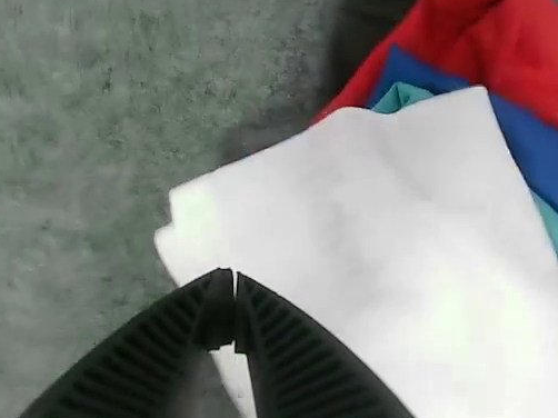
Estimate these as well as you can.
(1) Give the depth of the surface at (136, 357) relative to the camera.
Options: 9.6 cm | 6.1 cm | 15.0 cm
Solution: 9.6 cm
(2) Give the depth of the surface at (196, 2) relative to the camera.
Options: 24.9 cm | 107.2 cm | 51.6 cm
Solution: 24.9 cm
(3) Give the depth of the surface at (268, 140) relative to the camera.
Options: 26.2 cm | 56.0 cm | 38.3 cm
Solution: 26.2 cm
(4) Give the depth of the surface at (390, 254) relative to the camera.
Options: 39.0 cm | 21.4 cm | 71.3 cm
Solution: 21.4 cm
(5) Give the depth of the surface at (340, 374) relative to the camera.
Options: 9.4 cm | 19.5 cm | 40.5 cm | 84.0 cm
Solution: 9.4 cm
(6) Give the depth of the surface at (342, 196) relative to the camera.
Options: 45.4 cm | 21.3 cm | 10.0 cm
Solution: 21.3 cm
